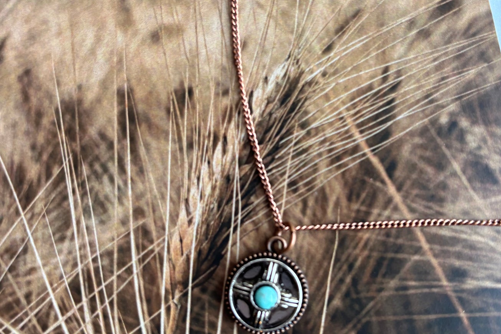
How far should the jaws open to grab the round pendant at (266, 293)? About 2 cm across.
